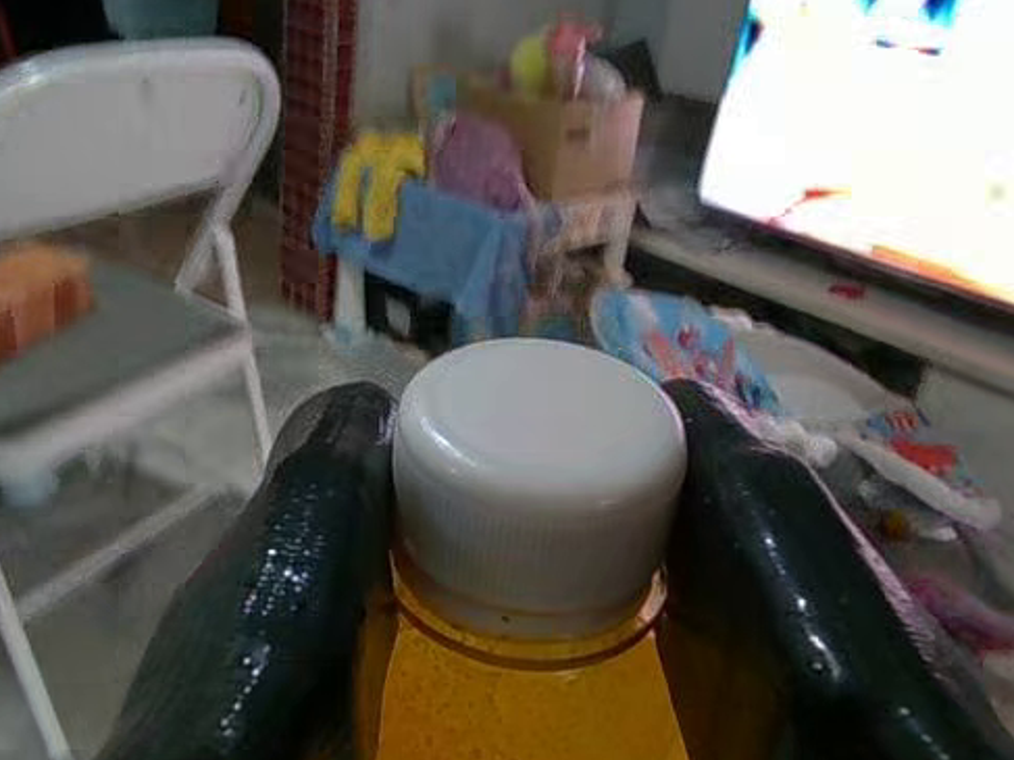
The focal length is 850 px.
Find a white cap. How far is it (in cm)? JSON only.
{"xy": [542, 454], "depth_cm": 7.5}
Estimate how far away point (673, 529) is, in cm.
8.1
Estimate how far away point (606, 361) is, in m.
0.091
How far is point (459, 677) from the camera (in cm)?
8.3
